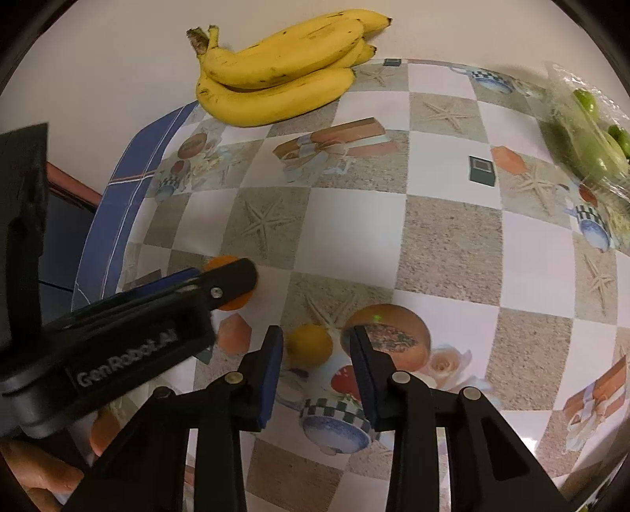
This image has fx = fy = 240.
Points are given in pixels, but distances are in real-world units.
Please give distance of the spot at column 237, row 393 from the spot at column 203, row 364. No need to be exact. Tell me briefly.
Best guess: 12 centimetres.

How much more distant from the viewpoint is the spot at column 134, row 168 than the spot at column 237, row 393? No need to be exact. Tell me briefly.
Around 24 centimetres deeper.

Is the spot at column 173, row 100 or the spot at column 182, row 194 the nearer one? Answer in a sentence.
Pretty sure it's the spot at column 182, row 194.

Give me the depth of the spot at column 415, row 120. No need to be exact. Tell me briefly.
About 16 centimetres.

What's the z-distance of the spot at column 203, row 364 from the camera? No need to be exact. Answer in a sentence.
It's 17 centimetres away.

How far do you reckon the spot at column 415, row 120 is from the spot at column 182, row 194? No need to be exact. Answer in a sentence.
I get 24 centimetres.

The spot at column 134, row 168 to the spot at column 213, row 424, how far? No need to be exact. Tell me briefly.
About 45 centimetres, straight-line.

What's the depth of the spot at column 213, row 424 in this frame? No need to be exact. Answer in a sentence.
It's roughly 5 centimetres from the lens.

